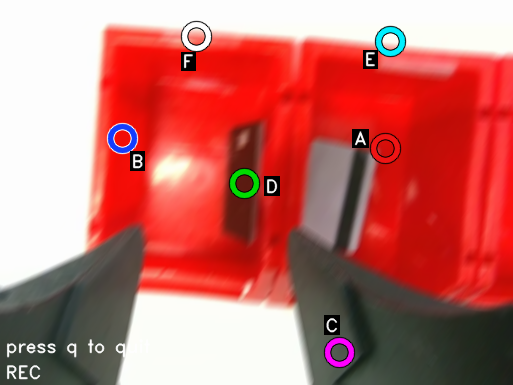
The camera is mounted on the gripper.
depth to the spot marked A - 0.300 m.
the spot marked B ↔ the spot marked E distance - 0.232 m.
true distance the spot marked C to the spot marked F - 0.189 m.
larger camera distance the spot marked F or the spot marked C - The spot marked F.
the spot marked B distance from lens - 0.230 m.
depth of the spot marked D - 0.258 m.
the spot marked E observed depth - 0.300 m.
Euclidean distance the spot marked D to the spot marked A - 0.126 m.
